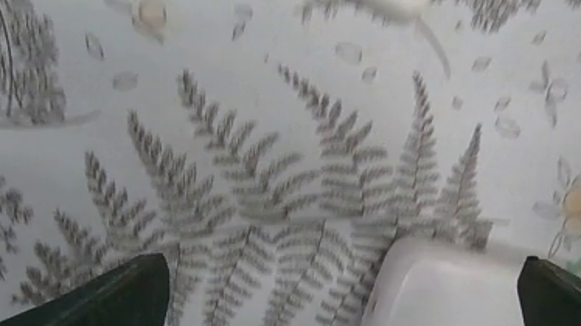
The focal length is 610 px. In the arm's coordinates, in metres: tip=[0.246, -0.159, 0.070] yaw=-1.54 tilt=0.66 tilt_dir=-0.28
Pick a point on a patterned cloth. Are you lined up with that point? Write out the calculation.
Patterned cloth: pixel (107, 73)
Going straight down, the gripper lands at: (308, 213)
Gap right in the picture ≈ -0.059 m
Gap up in the picture ≈ 0.046 m
Picture right, in the arm's axes = (cos(yaw), sin(yaw)) = (cos(-1.54), sin(-1.54)) = (0.031, -1.000)
Picture up, in the arm's axes = (-sin(yaw), cos(yaw)) = (1.000, 0.031)
Move = gap right × picture right + gap up × picture up = -0.059 × (0.031, -1.000) + 0.046 × (1.000, 0.031) = (0.044, 0.060) m
Goal = tip + move = (0.246, -0.159) + (0.044, 0.060) = (0.290, -0.099) m
Length of the move = √(0.044² + 0.060²) = 0.074 m
Lined up (within 0.02 m)? 0.074 ≥ 0.02, so no
